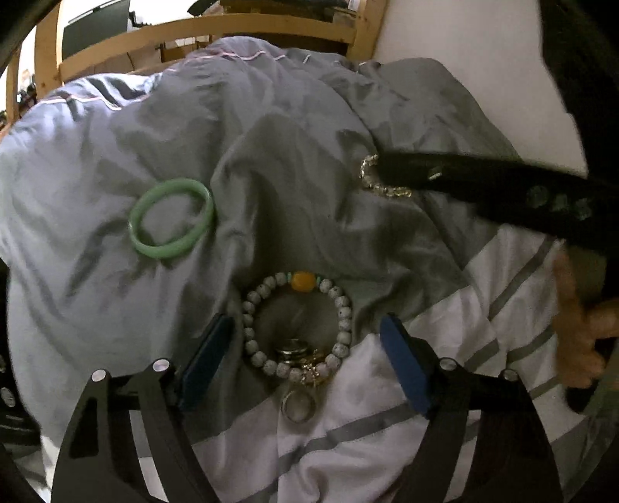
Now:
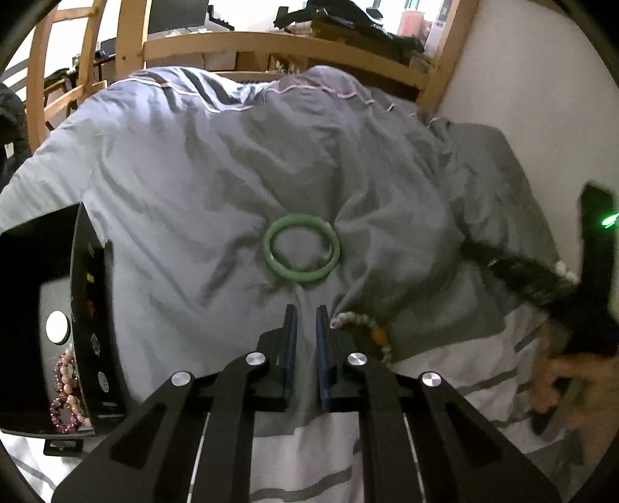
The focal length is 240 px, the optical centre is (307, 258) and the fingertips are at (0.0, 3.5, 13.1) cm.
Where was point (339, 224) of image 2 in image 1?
[214, 179]
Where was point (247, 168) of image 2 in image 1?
[127, 151]
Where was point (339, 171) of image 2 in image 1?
[221, 124]
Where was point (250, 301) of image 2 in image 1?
[111, 293]
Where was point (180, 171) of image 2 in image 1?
[69, 175]
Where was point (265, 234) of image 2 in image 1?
[131, 213]
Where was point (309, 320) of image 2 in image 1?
[167, 303]
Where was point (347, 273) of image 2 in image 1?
[219, 234]
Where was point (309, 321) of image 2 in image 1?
[167, 305]
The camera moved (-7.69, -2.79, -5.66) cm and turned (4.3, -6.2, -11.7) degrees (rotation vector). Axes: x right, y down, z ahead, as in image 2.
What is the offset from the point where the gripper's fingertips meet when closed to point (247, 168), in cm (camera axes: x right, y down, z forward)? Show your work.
Match in image 1: (127, 151)
Lens distortion: too large to triangulate
Depth ≈ 27.5 cm
Right of the camera ≈ -7.4 cm
Down from the camera ≈ -11.1 cm
Offset = (right, down, depth) - fingertips = (-7.4, -11.1, 27.5) - (0.0, 3.5, 13.1) = (-7.4, -14.6, 14.4) cm
Is that point where the fingertips would close? no
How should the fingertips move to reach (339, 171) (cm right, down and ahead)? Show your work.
Match in image 1: (221, 124)
Lens distortion: too large to triangulate
Depth ≈ 27.9 cm
Right of the camera ≈ 3.9 cm
Down from the camera ≈ -10.7 cm
Offset = (right, down, depth) - fingertips = (3.9, -10.7, 27.9) - (0.0, 3.5, 13.1) = (3.9, -14.2, 14.8) cm
Is that point where the fingertips would close? no
